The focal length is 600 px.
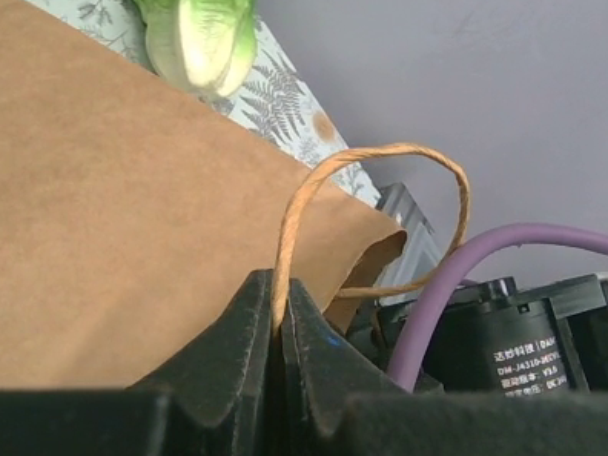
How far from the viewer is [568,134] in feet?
2.311

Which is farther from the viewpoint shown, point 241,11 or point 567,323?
point 241,11

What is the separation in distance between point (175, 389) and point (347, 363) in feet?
0.086

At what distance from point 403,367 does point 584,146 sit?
24.66 inches

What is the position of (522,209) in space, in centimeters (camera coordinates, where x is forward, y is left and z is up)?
(78.7, -28.2, 2.4)

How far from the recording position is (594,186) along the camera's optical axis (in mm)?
730

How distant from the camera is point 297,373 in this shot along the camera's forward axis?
0.284ft

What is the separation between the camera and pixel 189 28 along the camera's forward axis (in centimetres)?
50.1

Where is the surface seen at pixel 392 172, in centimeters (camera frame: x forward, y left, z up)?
(83.4, -12.1, 7.6)

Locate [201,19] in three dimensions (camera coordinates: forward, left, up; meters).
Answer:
(0.509, 0.088, 0.179)

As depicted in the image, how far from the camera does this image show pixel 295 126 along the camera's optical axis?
0.701 m

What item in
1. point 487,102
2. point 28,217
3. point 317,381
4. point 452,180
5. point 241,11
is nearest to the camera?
point 317,381

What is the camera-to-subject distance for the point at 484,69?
0.699 metres

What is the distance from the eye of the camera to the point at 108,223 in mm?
203

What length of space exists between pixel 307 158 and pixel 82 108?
1.532ft

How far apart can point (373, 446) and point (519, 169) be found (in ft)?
2.543

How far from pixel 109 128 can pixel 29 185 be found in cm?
4.2

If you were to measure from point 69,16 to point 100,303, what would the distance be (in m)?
0.400

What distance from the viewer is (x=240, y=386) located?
8.0cm

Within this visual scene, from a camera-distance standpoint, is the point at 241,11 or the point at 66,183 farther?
the point at 241,11

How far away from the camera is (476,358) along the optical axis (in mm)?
204

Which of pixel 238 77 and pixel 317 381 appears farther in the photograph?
pixel 238 77

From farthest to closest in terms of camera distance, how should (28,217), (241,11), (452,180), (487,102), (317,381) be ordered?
(452,180) > (487,102) > (241,11) > (28,217) > (317,381)
